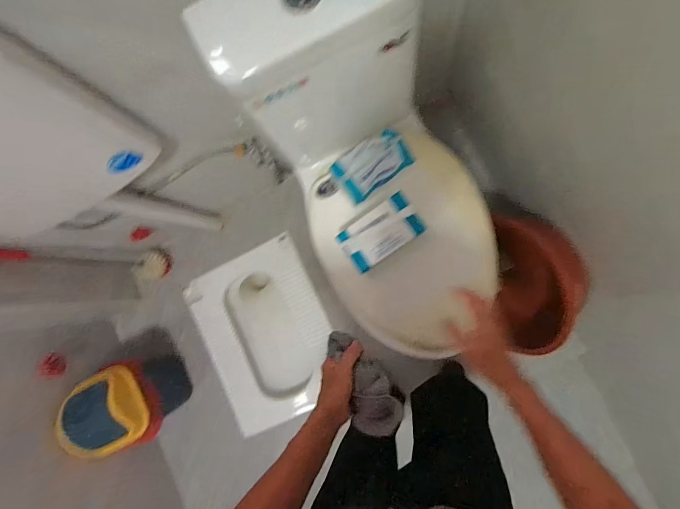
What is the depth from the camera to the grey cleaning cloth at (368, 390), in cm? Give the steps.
Edge pixels: (343, 332), (381, 437)
Physical size across the view ≈ 16.7 cm
Apparent size = √((381 − 343)² + (437 − 332)²) = 112 px
Focal length ≈ 350 px
Distance = focal length × physical size / apparent size = 350 × 16.7 / 112 = 52.2 cm
